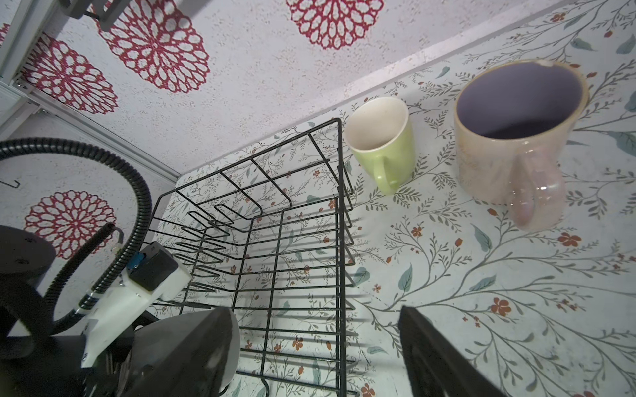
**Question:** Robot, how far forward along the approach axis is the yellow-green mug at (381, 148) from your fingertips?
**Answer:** 7.6 inches.

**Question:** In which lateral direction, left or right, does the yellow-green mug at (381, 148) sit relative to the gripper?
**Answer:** Right.

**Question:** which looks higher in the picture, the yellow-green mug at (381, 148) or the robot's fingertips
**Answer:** The yellow-green mug at (381, 148).

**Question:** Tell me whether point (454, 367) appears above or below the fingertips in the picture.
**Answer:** Below.

